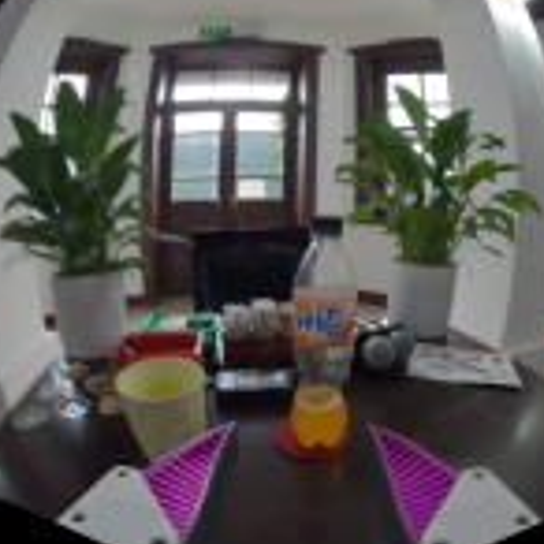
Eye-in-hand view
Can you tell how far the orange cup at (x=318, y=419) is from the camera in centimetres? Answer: 30.7 cm
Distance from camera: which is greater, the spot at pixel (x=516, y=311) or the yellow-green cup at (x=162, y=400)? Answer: the spot at pixel (x=516, y=311)
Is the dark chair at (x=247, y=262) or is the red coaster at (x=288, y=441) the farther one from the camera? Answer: the dark chair
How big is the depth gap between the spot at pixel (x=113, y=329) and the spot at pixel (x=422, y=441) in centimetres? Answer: 24.2 cm
